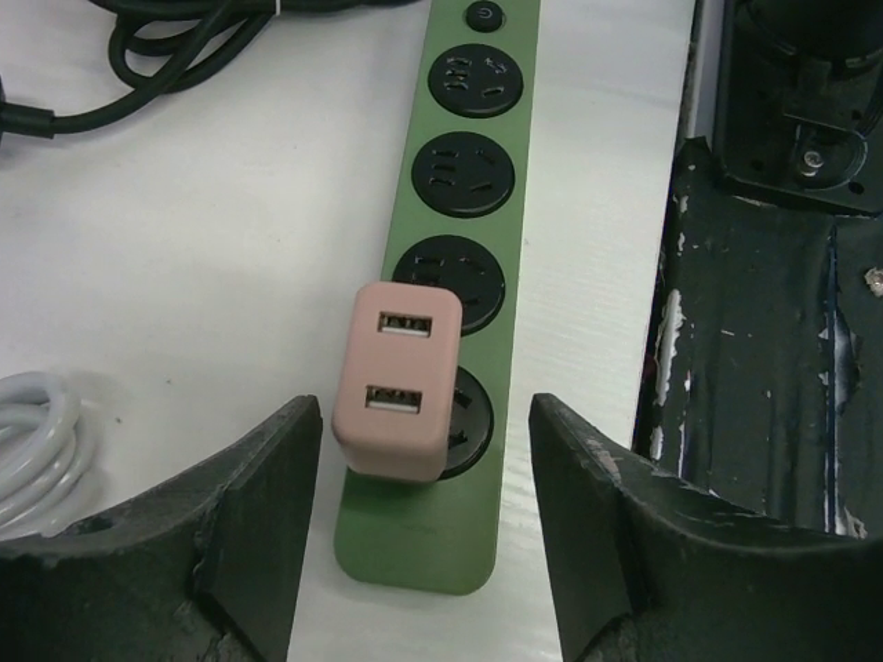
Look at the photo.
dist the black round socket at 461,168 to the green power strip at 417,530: 4.8 inches.
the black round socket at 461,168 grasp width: 1.4 inches.
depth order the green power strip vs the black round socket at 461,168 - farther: The black round socket.
